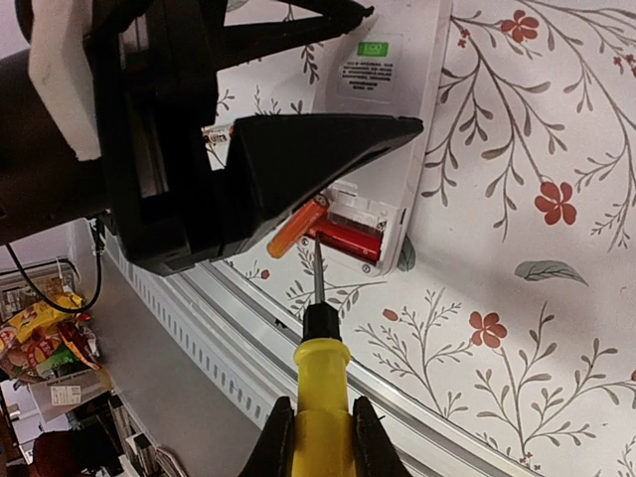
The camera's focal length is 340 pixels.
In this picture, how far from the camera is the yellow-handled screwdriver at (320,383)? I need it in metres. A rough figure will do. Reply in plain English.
Depth: 0.09 m.
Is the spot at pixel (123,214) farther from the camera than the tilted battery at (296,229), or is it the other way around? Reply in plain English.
The tilted battery at (296,229) is further away.
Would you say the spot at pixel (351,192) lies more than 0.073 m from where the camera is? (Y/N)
Y.
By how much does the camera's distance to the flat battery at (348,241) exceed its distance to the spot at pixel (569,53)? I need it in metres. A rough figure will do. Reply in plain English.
0.06 m, approximately.
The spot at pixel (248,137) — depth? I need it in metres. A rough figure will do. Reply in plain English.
It's roughly 0.07 m from the lens.
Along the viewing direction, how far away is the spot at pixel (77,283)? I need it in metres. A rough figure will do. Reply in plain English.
0.59 m or so.
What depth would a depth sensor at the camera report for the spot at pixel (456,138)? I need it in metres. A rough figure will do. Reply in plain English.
Somewhere near 0.13 m.
